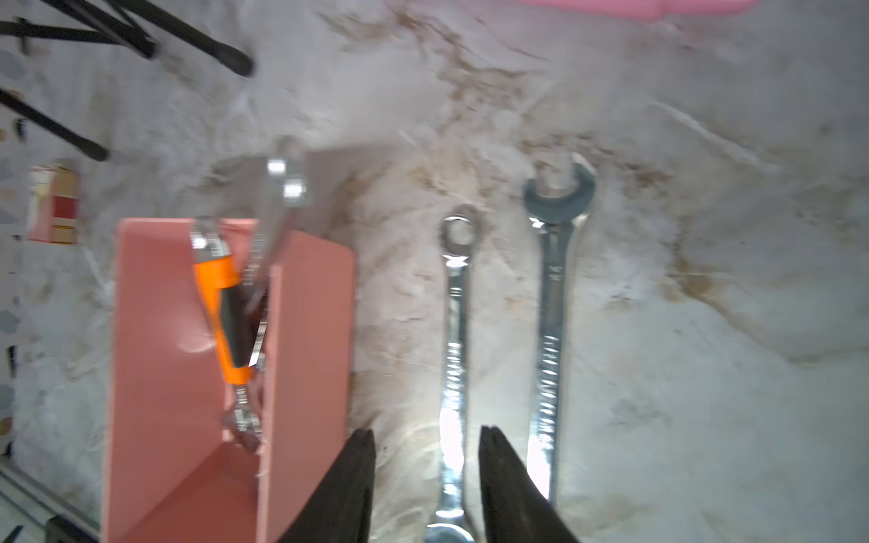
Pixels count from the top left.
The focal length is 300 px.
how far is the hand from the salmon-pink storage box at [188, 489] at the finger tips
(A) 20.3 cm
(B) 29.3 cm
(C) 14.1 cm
B
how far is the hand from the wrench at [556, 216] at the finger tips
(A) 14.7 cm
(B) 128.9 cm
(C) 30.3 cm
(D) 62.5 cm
A
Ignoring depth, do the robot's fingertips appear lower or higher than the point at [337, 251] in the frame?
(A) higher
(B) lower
B
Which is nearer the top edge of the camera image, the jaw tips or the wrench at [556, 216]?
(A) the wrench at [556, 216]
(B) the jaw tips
A
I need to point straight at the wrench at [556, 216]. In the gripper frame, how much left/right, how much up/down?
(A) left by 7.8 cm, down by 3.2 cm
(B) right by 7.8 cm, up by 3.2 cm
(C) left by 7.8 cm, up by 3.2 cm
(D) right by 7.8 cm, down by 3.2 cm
B
